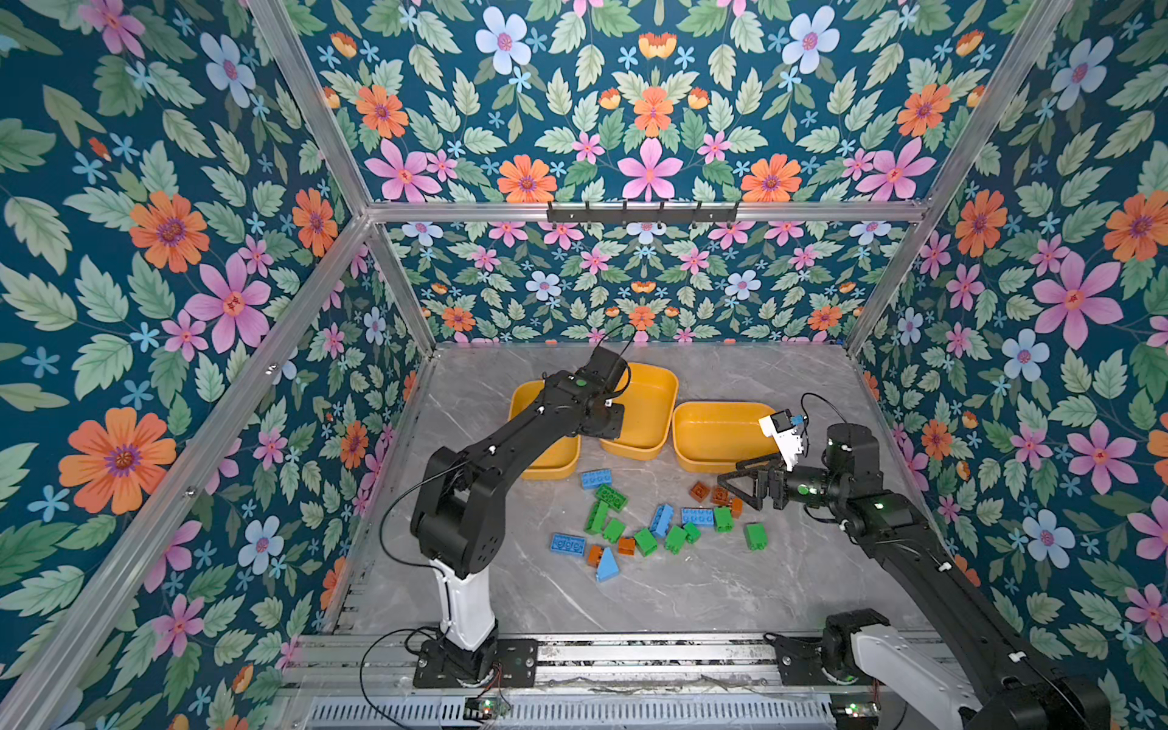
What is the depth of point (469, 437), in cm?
104.0
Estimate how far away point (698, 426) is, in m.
1.058
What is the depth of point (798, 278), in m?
1.102
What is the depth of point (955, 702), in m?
0.478
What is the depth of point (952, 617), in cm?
46.5
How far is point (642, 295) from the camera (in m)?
1.145
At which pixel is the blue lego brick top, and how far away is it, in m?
(593, 479), 0.956 m
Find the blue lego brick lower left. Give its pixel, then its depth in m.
(577, 547), 0.863 m
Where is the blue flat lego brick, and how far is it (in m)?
(698, 516), 0.898 m
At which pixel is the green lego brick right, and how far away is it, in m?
(757, 536), 0.891 m
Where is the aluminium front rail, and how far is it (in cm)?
(662, 681), 73.8 cm
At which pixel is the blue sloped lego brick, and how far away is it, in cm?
(607, 569), 83.0 cm
